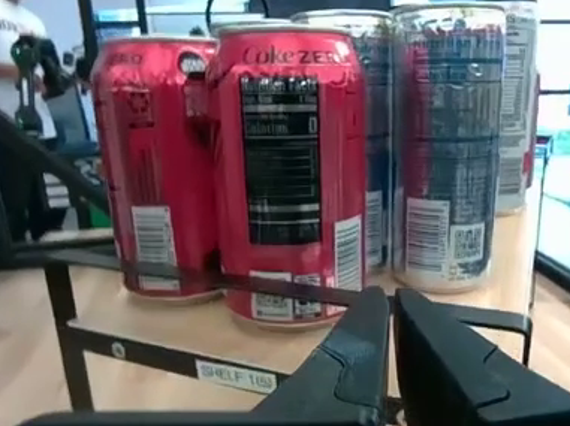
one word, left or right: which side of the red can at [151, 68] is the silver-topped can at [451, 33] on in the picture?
right
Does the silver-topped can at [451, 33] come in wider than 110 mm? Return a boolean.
false
